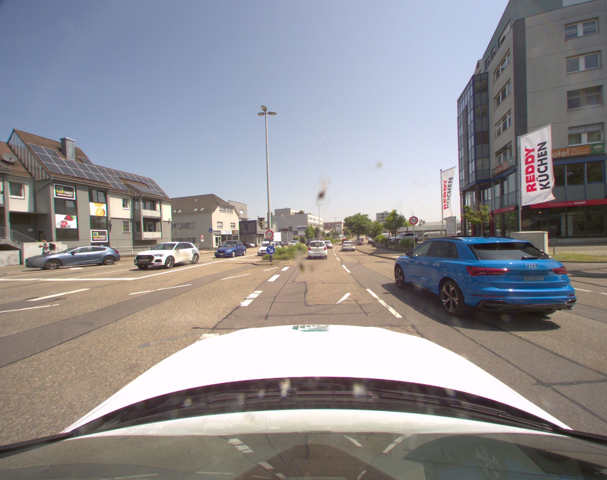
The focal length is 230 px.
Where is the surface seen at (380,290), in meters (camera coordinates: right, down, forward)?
(2.13, 1.51, 6.68)

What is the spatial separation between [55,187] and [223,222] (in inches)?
1137

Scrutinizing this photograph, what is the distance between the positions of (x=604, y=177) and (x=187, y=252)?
33.4 meters

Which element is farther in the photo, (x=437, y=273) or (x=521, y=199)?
(x=521, y=199)

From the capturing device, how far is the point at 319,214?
57.7 m

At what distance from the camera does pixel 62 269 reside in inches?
564

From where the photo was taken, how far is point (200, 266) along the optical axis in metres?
14.5

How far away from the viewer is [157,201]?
114 feet

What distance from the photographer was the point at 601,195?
749 inches

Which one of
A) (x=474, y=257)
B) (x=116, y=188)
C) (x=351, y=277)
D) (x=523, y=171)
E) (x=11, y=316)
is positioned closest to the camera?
(x=474, y=257)

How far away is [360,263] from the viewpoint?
15.2 m

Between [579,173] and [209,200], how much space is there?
2246 inches

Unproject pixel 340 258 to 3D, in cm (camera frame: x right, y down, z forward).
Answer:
(285, 169, 1975)

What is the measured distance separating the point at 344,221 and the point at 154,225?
51.8 m

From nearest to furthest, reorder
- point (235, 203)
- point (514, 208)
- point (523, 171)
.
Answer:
point (523, 171) → point (514, 208) → point (235, 203)

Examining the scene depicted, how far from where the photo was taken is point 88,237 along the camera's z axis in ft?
80.1

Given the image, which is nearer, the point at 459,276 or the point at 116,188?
the point at 459,276

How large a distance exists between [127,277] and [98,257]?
862 centimetres

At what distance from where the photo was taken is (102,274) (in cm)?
1165

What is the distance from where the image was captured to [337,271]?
11.6m

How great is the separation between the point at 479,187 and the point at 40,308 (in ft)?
127

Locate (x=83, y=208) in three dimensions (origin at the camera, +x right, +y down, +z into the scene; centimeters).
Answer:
(-2380, -309, 2405)

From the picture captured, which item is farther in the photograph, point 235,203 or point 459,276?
point 235,203
